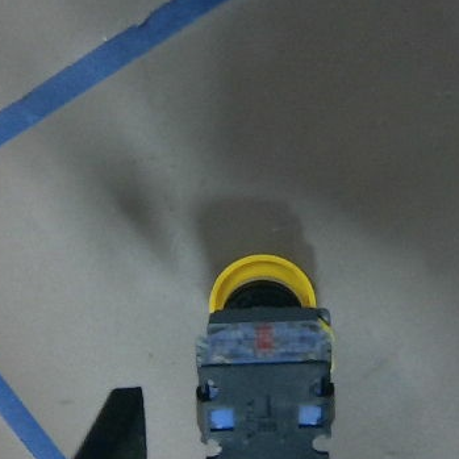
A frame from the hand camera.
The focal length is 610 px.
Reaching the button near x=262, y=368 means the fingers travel 1.7 centimeters left, 0.9 centimeters up and 0.3 centimeters back.
